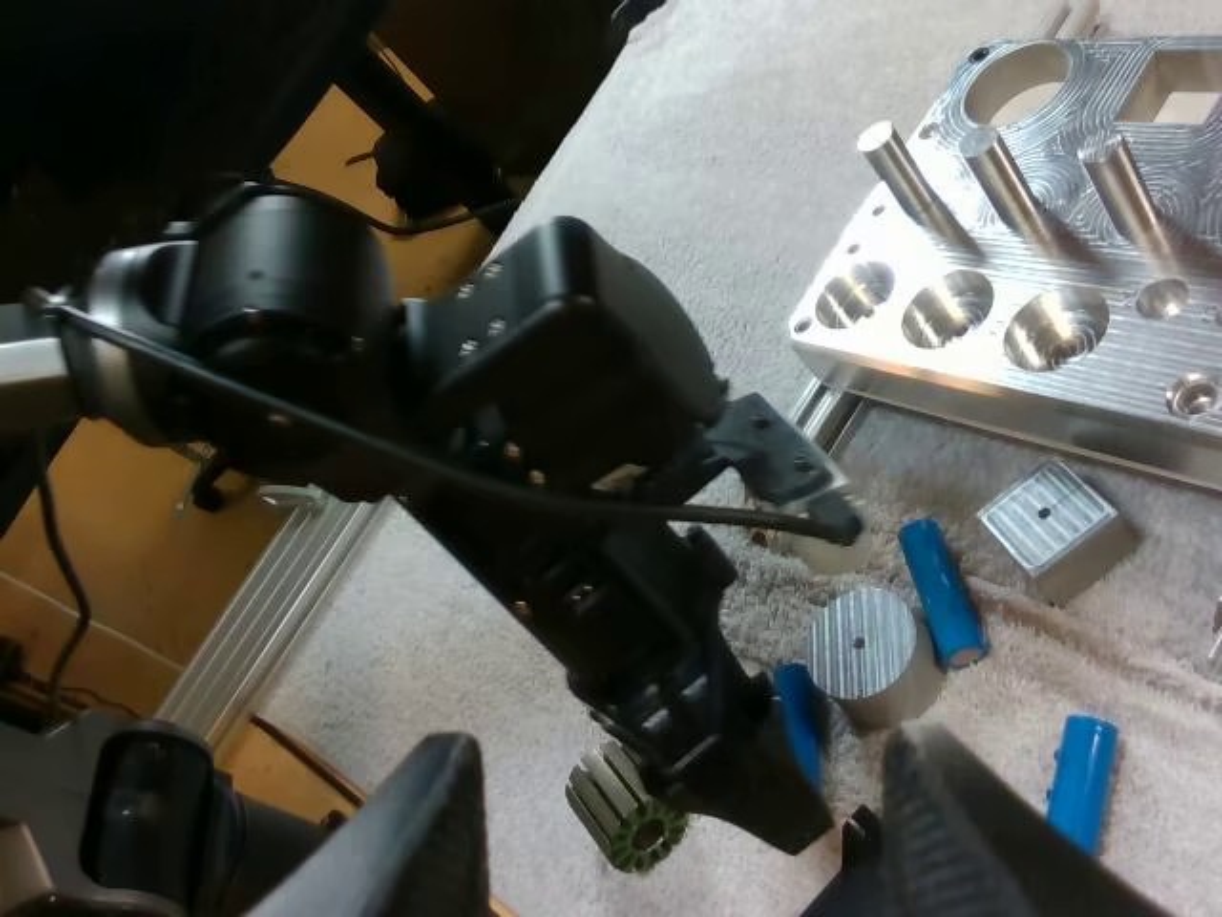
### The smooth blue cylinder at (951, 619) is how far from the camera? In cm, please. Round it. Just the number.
47

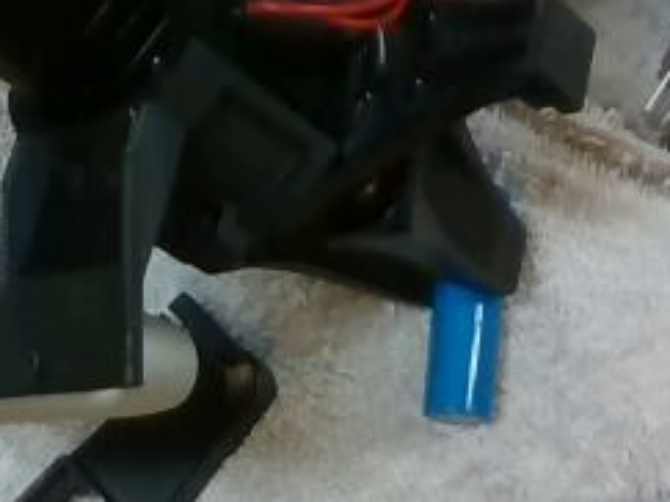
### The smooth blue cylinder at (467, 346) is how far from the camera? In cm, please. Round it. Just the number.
45

